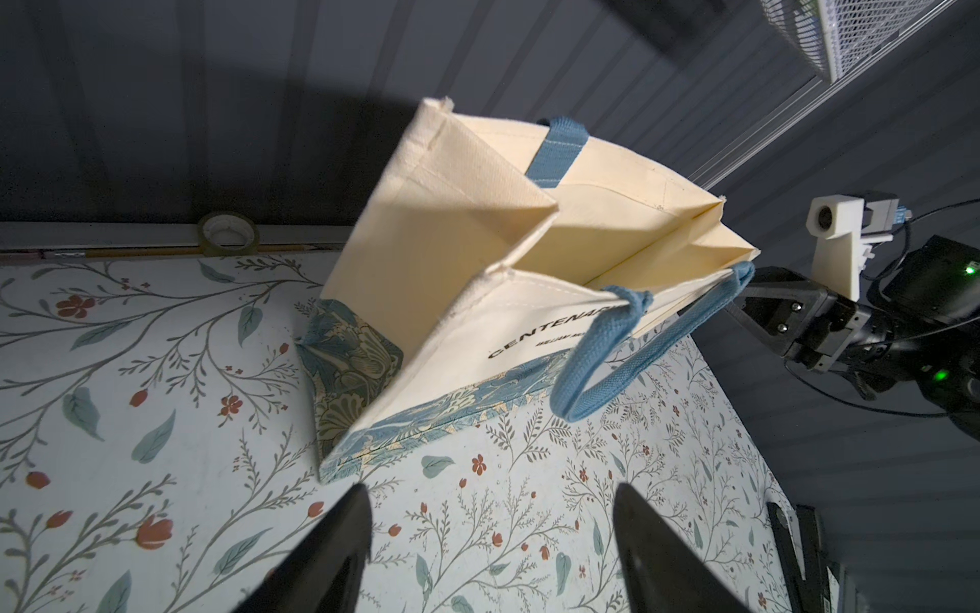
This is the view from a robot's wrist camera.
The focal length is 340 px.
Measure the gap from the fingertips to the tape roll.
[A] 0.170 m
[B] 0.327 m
[B] 0.327 m
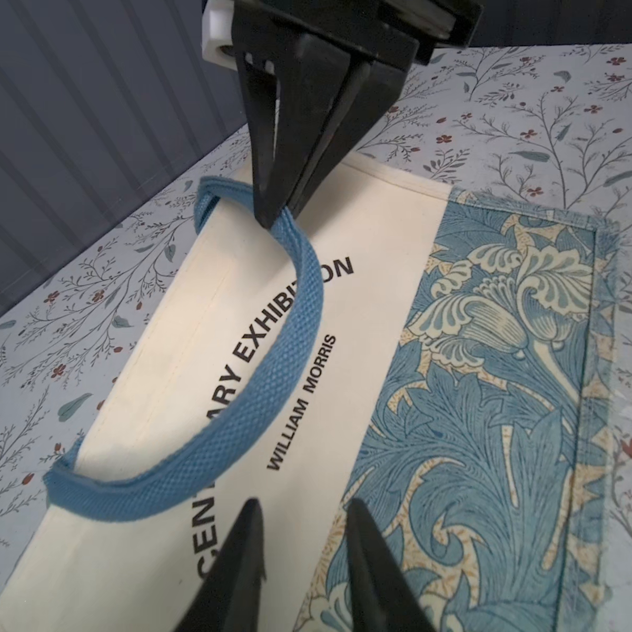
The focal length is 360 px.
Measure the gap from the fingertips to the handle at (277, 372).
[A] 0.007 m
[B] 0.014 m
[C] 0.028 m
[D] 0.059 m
[D] 0.059 m
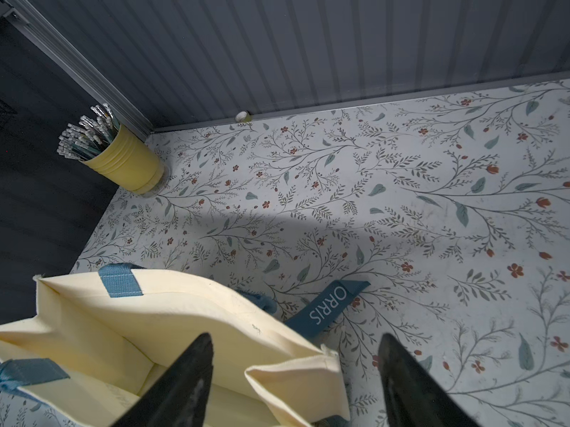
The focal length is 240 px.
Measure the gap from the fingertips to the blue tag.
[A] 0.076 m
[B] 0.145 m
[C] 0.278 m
[C] 0.278 m
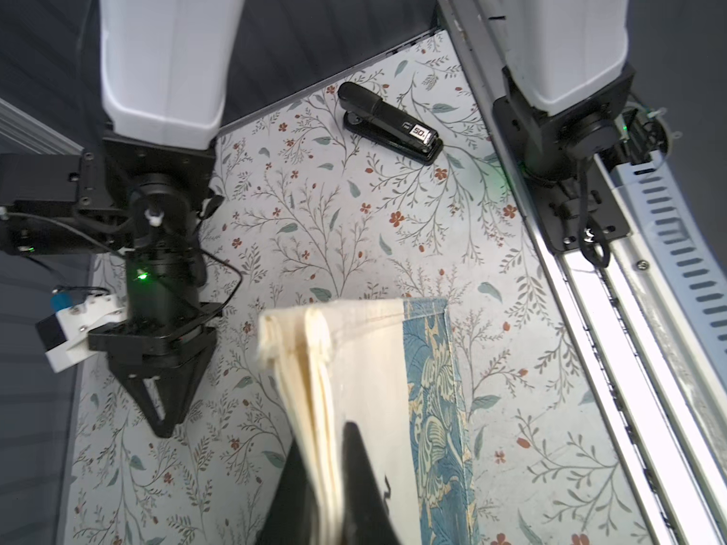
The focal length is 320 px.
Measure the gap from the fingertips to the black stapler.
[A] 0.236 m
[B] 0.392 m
[B] 0.392 m
